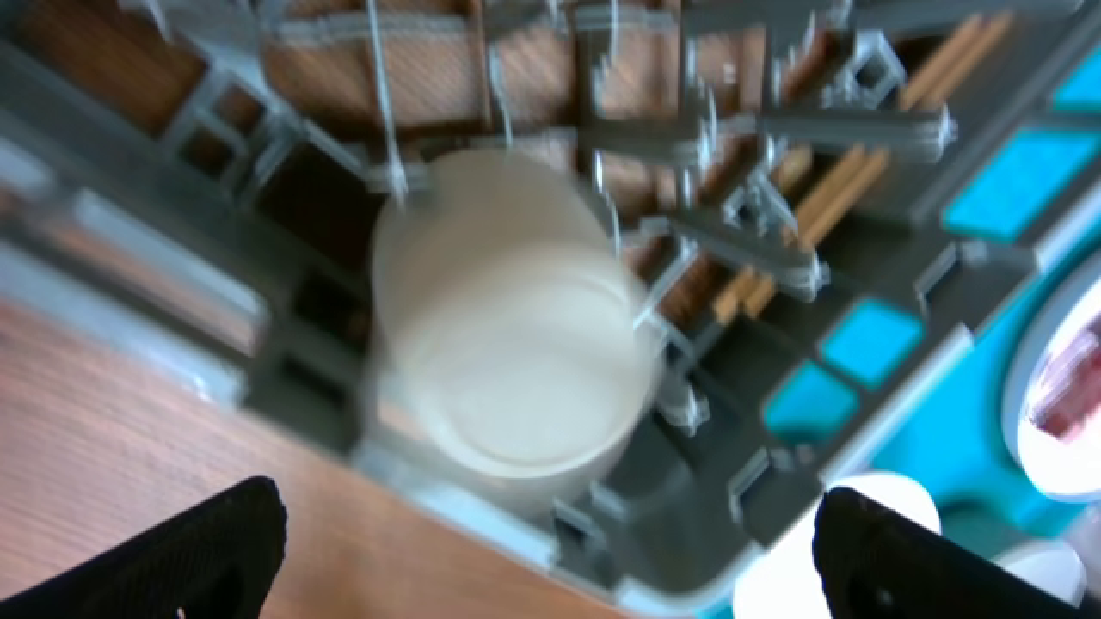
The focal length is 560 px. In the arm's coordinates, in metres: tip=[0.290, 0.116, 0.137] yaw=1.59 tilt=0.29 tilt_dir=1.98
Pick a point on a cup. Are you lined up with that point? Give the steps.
Cup: at (508, 336)
Where the gripper would land: (501, 393)
Offset right in the image: about 0.003 m
Offset up in the image: about 0.013 m
Image right, in the arm's axes = (cos(yaw), sin(yaw)) = (cos(1.59), sin(1.59)) = (-0.019, 1.000)
Image up, in the arm's axes = (-sin(yaw), cos(yaw)) = (-1.000, -0.019)
Move = offset right * image right + offset up * image up = 0.003 * (-0.019, 1.000) + 0.013 * (-1.000, -0.019) = (-0.013, 0.003) m
Goal = tip + move = (0.290, 0.116) + (-0.013, 0.003) = (0.277, 0.119) m
Length of the move = sqrt((-0.013)^2 + 0.003^2) = 0.013 m
Lined up (within 0.02 m)? 0.013 < 0.02, so yes
